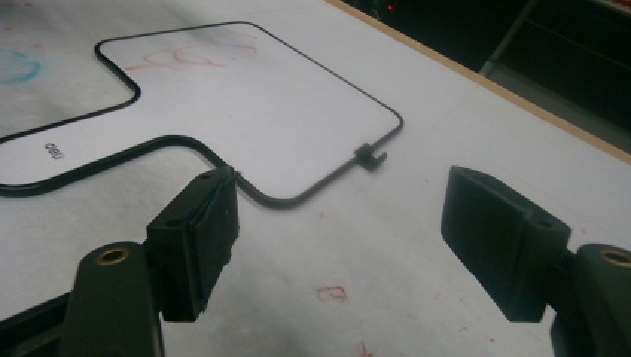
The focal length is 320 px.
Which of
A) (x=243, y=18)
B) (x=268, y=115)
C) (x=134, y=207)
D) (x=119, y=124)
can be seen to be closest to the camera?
(x=134, y=207)

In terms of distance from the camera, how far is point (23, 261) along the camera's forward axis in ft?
0.415

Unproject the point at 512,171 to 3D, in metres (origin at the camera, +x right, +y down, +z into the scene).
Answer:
(0.165, -0.005, 0.269)

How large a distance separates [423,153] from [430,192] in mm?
43

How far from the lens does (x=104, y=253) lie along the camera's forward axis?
6.6cm

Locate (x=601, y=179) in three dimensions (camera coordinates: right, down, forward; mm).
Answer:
(270, 1, 302)

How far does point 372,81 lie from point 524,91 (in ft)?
4.961

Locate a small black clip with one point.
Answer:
[371, 155]

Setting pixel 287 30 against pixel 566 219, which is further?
pixel 287 30

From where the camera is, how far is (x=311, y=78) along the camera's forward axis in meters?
0.285

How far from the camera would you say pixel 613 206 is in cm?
27.3

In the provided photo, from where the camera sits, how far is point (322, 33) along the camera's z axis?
37.6 cm

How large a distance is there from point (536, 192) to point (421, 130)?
0.103m

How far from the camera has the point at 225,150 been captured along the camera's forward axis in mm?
193

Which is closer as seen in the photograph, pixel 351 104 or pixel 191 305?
pixel 191 305

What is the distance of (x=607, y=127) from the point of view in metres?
1.351

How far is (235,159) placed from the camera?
0.190 m

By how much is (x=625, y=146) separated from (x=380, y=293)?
1.739 meters
